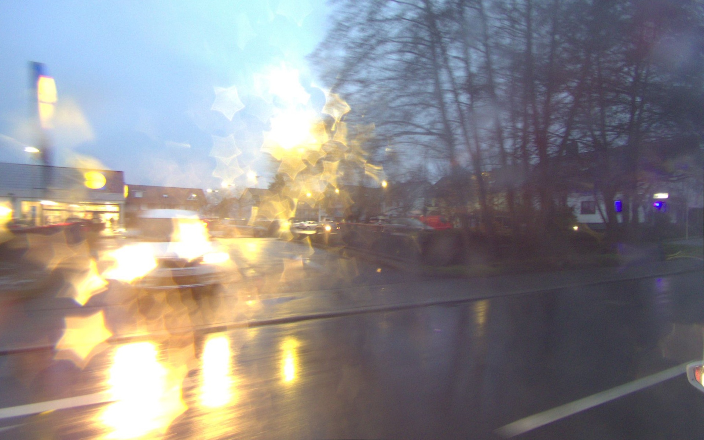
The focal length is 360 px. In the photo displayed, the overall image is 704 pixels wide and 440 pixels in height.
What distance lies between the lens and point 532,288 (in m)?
8.68

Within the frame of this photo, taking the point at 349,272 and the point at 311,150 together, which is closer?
the point at 349,272

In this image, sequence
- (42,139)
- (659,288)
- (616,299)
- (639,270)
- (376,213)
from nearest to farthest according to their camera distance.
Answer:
(616,299) → (659,288) → (639,270) → (42,139) → (376,213)

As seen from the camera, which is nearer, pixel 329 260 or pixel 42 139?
pixel 329 260

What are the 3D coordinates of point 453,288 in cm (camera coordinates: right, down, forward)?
(226, 144, 825)

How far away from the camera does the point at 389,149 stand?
11450mm

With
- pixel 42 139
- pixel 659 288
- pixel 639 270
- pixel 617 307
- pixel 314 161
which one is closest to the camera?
pixel 617 307

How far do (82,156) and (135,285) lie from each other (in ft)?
26.1

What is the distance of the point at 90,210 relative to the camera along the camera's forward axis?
45.1m

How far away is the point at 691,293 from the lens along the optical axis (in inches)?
306

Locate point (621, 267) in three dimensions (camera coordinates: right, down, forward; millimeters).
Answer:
(8547, 1395, 11561)

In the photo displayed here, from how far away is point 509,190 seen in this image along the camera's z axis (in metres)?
14.2

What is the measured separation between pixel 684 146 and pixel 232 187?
41.5 m

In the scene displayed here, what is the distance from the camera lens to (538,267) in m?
11.3

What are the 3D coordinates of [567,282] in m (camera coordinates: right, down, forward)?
(5.47, 1.49, 9.29)

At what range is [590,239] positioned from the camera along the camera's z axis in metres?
23.1

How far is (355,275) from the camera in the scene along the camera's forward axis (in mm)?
9571

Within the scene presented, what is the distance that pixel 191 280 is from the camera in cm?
684

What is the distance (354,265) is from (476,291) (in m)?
4.08

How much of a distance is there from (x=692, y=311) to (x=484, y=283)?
3.79 metres

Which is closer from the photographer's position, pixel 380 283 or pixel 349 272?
pixel 380 283

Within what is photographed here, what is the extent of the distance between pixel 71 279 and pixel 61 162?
5369 millimetres

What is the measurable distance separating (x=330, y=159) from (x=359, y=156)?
16.3ft
